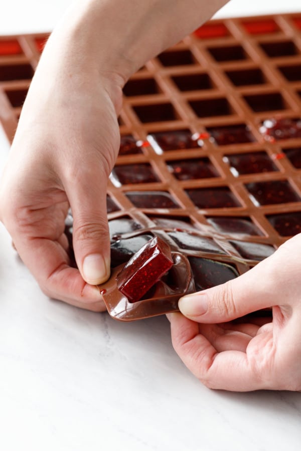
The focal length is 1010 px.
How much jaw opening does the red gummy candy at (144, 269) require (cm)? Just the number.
1.2
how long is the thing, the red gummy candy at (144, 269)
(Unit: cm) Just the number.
2.3
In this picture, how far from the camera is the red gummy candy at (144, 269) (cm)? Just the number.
34.7
